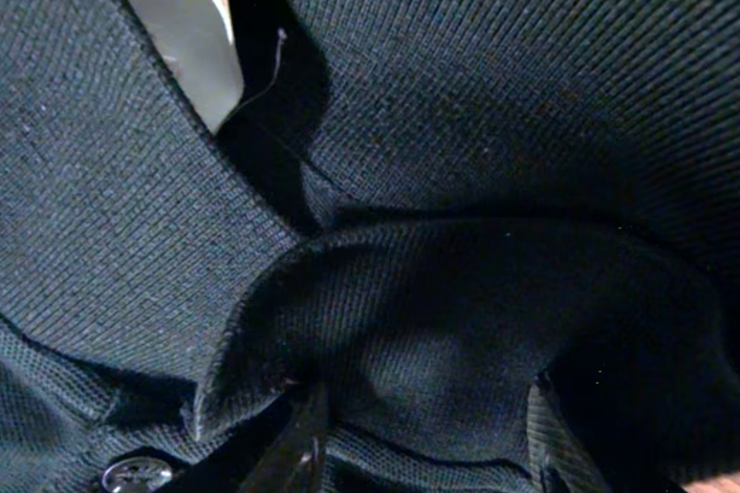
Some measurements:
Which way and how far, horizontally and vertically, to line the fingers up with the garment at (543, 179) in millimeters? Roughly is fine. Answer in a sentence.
To aim the arm at the garment at (543, 179), jog it 20 millimeters right and 47 millimeters up.

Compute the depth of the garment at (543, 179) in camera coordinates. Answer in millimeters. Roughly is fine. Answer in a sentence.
The z-distance from the camera to the garment at (543, 179) is 82 millimeters.

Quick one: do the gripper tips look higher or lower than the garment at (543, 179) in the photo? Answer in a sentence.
In the photo, the gripper tips appear lower than the garment at (543, 179).

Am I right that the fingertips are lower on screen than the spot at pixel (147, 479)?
No.

